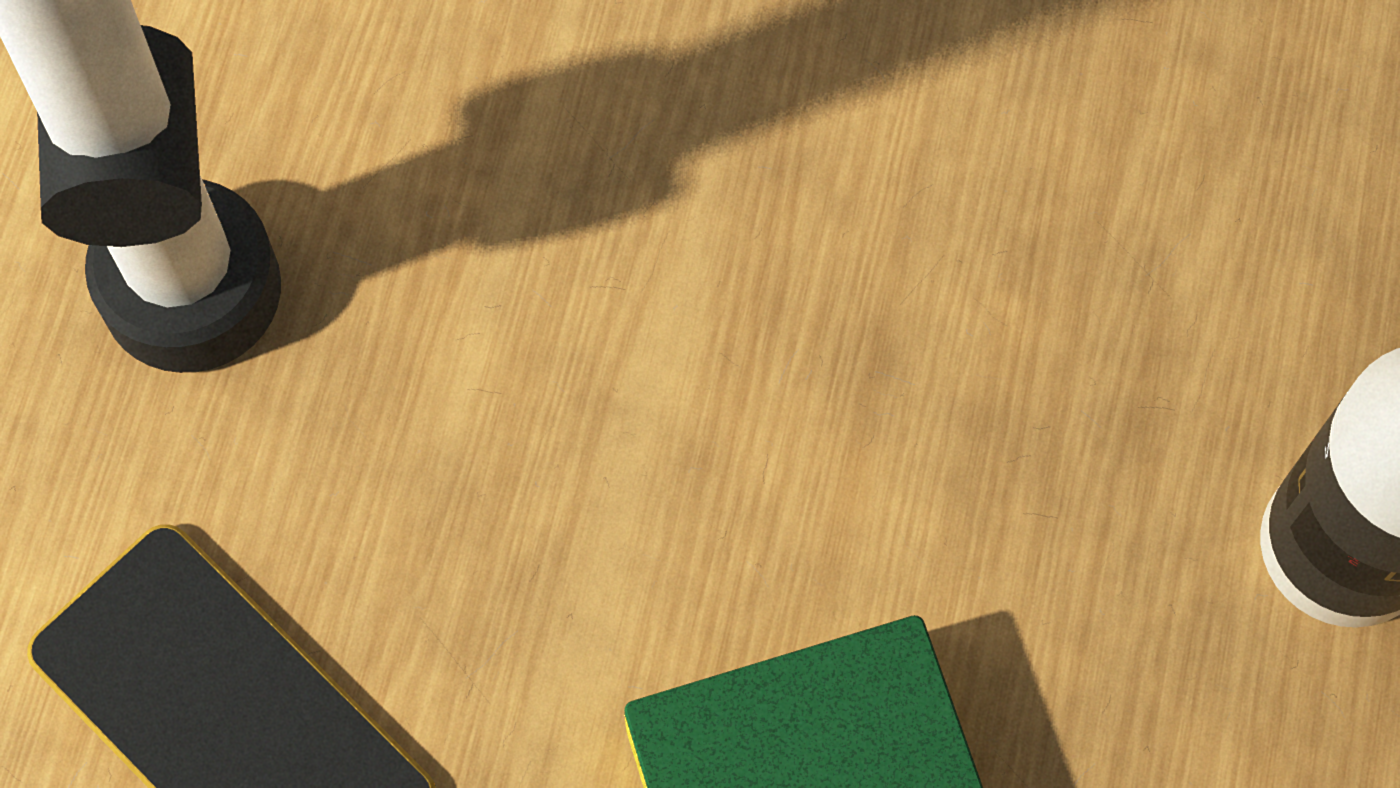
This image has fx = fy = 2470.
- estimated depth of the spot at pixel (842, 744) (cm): 87.8
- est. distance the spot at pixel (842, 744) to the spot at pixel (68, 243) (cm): 36.7
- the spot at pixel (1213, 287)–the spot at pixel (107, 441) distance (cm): 43.6
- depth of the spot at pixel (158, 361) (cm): 94.7
